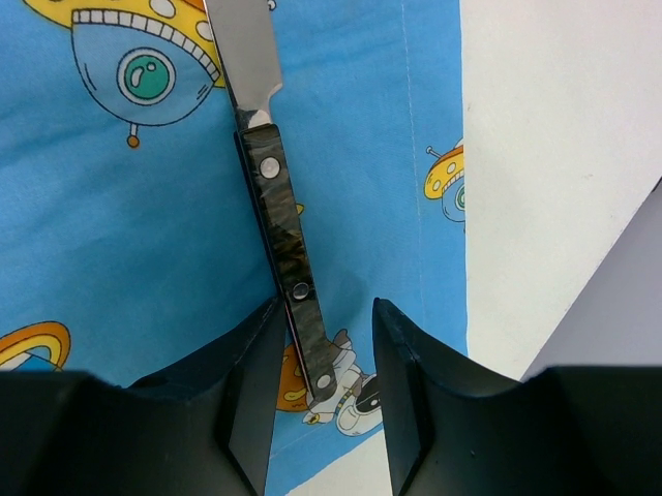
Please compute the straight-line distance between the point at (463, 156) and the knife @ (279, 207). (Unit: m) 0.088 meters.
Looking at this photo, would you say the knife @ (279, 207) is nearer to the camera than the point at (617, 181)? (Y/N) Y.
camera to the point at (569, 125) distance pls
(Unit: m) 0.203 meters.
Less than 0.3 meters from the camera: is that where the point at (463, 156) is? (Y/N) Y.
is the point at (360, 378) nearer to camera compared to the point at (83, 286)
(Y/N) N.
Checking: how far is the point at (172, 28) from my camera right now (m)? 0.100 meters.
